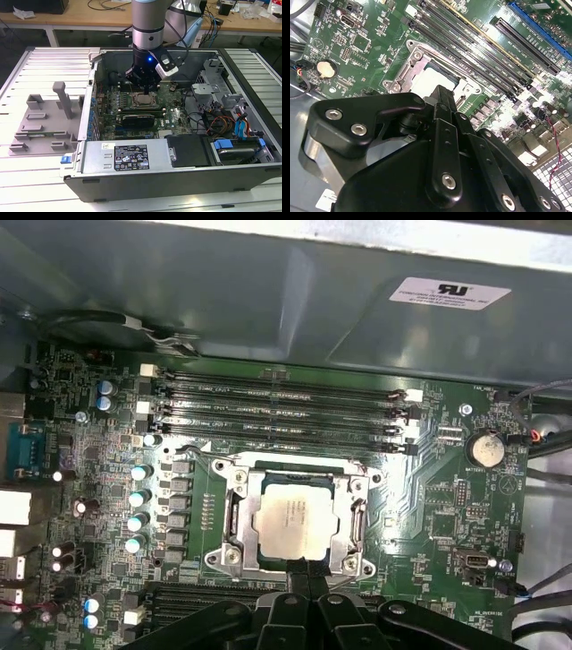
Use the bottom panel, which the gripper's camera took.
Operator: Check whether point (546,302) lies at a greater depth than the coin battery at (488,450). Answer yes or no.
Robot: no
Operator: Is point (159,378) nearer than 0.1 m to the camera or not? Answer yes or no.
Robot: no
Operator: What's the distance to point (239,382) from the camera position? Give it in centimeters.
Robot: 21.1 cm
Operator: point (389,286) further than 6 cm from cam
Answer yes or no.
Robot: yes
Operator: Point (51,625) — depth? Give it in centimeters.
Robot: 20.8 cm
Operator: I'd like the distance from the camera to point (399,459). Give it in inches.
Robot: 8.6 in
